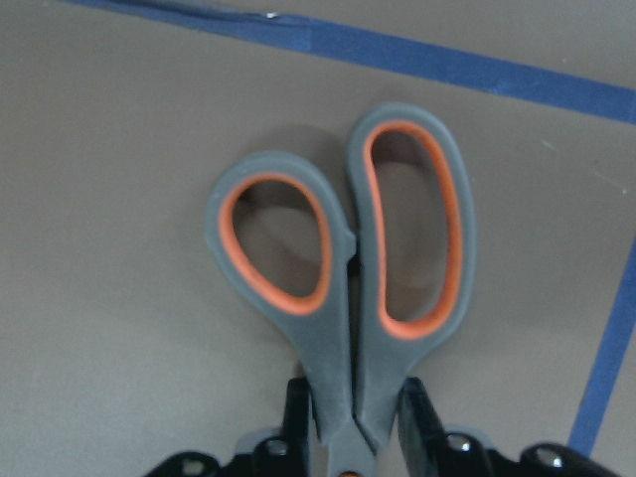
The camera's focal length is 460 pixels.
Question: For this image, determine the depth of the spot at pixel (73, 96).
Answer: About 135 mm from the camera.

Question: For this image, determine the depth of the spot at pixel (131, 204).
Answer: About 141 mm from the camera.

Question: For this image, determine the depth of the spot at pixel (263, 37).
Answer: About 134 mm from the camera.

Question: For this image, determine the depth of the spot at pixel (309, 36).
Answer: About 135 mm from the camera.

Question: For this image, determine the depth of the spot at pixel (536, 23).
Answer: About 137 mm from the camera.

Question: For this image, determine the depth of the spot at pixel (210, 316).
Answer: About 149 mm from the camera.

